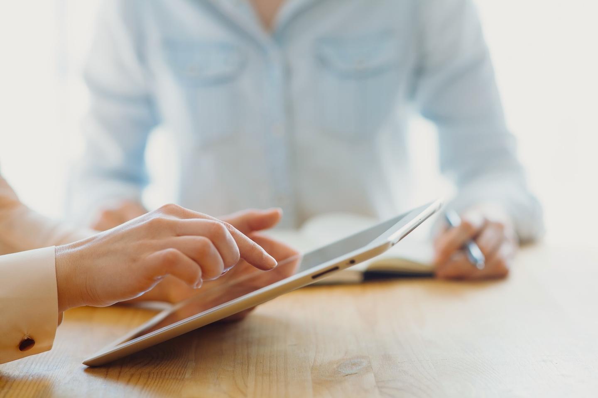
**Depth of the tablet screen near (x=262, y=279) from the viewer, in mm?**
534

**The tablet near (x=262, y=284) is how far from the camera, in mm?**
516

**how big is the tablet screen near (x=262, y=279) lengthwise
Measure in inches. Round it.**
7

